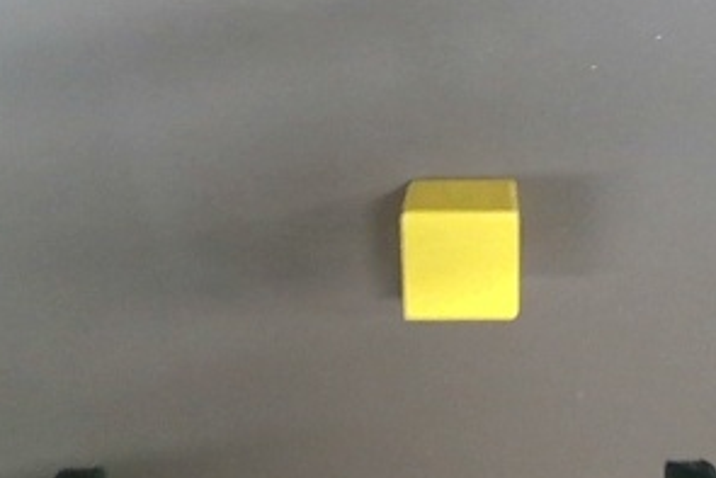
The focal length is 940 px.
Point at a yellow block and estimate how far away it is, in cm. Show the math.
Pixel: (462, 251)
Opposite edges: (459, 180), (459, 321)
Size in the image = 321 - 180 = 141 px
Actual size ≈ 6.4 cm
Distance from the camera = focal length · actual size / size in the image = 940 · 6.4 / 141 = 42.7 cm
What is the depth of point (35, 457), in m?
0.48
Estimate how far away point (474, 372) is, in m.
0.47
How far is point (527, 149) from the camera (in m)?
0.44
